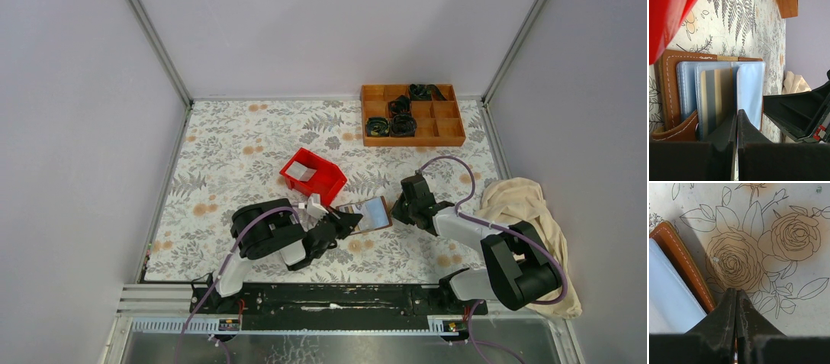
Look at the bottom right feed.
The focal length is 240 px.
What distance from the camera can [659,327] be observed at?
169mm

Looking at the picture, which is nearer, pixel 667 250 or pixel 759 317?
pixel 759 317

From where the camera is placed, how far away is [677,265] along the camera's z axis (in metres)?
0.15

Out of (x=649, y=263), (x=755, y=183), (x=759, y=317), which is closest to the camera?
(x=759, y=317)

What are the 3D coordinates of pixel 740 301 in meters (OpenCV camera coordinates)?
(0.000, 0.014, 0.119)

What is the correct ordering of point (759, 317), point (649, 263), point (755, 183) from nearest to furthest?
point (759, 317), point (755, 183), point (649, 263)

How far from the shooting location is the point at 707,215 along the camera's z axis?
142mm

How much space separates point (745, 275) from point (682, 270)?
0.04m

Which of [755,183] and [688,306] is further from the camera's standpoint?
[688,306]

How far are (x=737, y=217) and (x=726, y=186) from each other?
18 millimetres

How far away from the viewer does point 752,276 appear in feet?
0.47

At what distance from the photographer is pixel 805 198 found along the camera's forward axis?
0.386 feet

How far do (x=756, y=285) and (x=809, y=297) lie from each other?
0.105 feet

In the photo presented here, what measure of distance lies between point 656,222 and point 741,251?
63mm

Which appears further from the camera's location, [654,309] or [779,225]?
[654,309]

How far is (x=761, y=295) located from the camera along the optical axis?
0.15 m

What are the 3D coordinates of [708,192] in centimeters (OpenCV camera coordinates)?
(-1.8, -4.7, 13.7)

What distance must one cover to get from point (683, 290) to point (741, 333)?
0.07 m

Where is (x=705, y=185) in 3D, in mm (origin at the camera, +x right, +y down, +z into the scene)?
(-20, -51, 136)

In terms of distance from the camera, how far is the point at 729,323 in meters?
0.09

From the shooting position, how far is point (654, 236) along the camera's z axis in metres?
0.14

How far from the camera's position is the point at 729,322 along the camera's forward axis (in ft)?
0.30
